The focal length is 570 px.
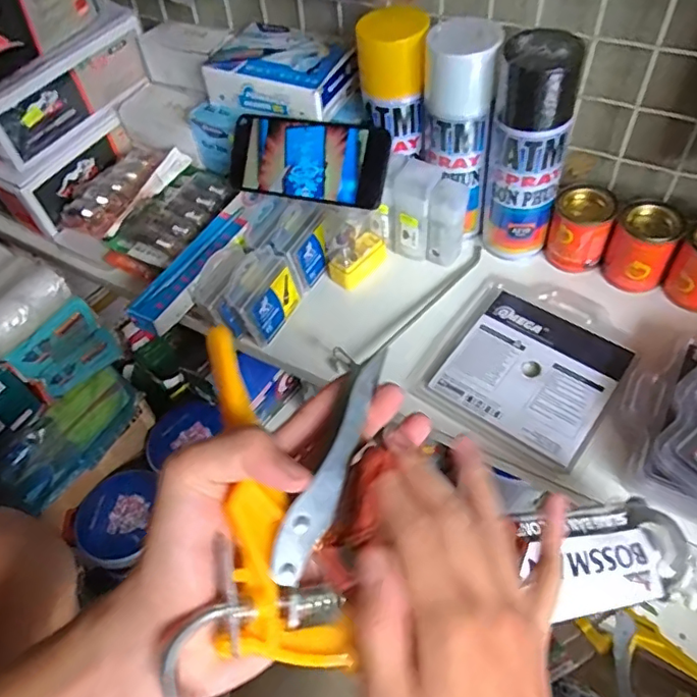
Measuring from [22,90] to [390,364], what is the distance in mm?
471

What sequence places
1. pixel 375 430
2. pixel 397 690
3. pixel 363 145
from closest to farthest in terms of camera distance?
pixel 397 690, pixel 375 430, pixel 363 145

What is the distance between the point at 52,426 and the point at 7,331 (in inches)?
5.43

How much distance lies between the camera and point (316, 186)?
55.3cm

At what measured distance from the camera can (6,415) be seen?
550 millimetres

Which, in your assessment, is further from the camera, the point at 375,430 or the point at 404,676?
the point at 375,430

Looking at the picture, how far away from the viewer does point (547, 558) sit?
28.5cm

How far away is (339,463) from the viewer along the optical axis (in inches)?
10.75

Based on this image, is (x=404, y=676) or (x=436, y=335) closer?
(x=404, y=676)

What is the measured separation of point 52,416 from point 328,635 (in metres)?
0.47

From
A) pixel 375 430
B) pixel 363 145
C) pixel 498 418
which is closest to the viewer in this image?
pixel 375 430

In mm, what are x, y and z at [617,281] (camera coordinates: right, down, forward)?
(258, -64, 548)

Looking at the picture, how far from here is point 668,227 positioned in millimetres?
509

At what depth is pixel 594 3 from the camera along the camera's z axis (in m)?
0.48

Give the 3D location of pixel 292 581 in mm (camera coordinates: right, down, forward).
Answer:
(-24, 101, 248)

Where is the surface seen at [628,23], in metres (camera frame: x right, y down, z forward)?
(0.236, -0.273, 0.480)

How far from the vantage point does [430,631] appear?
23.8 centimetres

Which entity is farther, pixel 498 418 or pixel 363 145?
pixel 363 145

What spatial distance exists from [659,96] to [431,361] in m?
0.30

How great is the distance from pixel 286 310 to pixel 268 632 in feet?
1.20

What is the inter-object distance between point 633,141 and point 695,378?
0.23 metres

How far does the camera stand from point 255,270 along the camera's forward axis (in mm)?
541

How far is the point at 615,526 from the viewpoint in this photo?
377 mm
